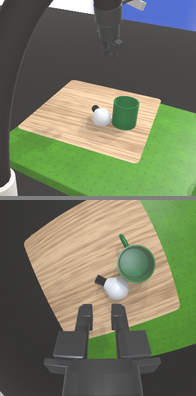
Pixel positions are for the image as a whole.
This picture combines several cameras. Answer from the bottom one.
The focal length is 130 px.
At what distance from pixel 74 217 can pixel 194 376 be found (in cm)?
195.9

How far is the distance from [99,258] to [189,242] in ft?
0.864

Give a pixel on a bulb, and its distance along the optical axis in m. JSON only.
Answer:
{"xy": [113, 286], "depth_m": 0.315}

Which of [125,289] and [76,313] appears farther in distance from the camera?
[76,313]

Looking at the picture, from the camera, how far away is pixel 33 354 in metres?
1.545

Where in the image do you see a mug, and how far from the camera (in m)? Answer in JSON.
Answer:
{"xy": [135, 262], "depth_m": 0.338}

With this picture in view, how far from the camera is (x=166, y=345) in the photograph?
39.2 cm

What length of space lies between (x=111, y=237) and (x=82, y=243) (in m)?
0.083

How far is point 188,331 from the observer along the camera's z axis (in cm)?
36.2

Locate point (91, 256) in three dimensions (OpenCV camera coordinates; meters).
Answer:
(-0.019, -0.117, 0.361)

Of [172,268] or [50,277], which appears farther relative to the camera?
[50,277]

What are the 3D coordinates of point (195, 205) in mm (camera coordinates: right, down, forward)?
(285, -274, 247)

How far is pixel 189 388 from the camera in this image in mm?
1229

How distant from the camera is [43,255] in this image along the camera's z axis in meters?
0.389

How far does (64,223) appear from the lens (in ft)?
1.137

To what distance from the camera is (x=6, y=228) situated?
1.103 m

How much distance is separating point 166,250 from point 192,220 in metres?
0.130

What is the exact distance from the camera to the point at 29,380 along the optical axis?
71.87 inches
